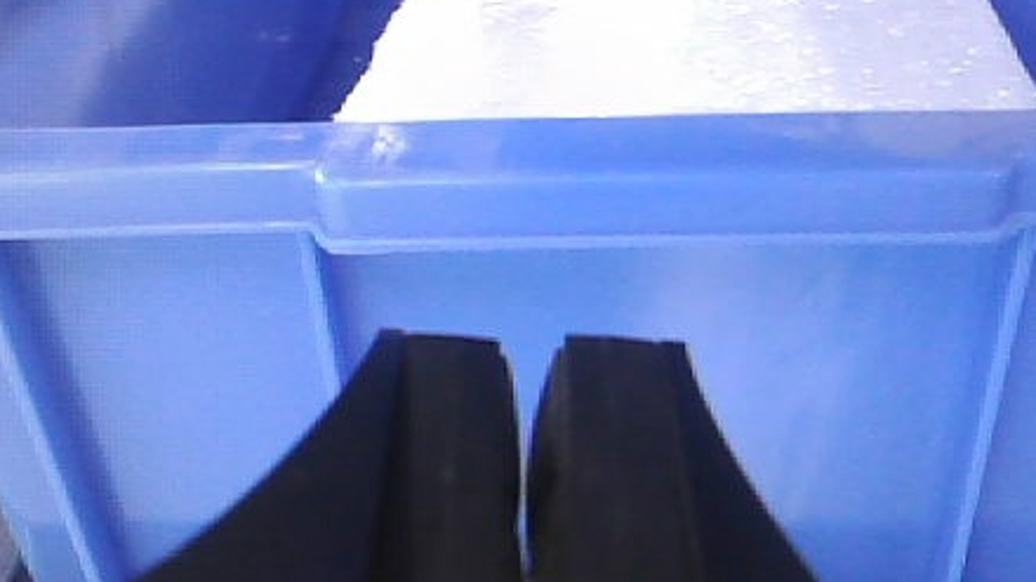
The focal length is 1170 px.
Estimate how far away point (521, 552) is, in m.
0.089
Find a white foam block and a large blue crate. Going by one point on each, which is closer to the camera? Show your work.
White foam block: at (528, 29), depth ≈ 46.6 cm
Large blue crate: at (978, 331), depth ≈ 23.7 cm
Depths: 23.7 < 46.6
Closer: large blue crate
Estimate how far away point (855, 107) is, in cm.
39.2
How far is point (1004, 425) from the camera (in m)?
0.253
